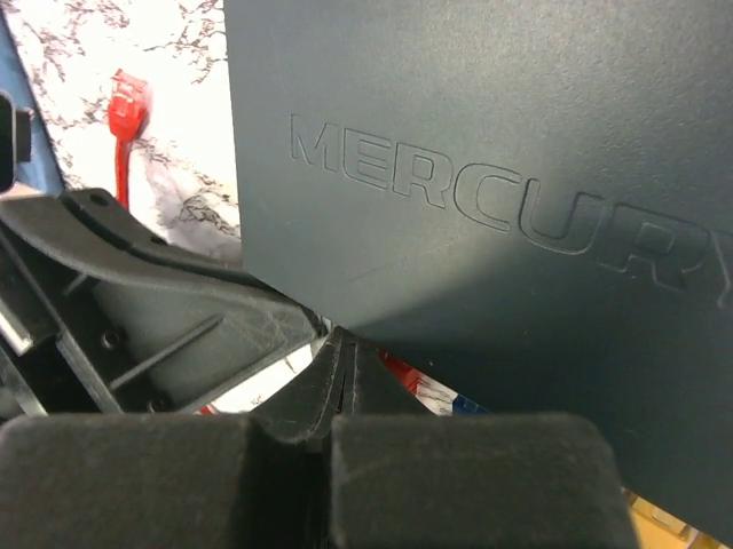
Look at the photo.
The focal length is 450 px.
Query: For the bright red plastic connector at (124, 93) and pixel (10, 133), whose distance to the camera is larger?
Result: The bright red plastic connector at (124, 93)
Query: Guess how far pixel (167, 207) is from the lens.
Result: Roughly 22.4 cm
Query: am i right that pixel (318, 419) is further from camera than pixel (281, 137)
Result: No
Query: Compute the depth of pixel (685, 212) in camera coordinates.
Result: Roughly 6.7 cm
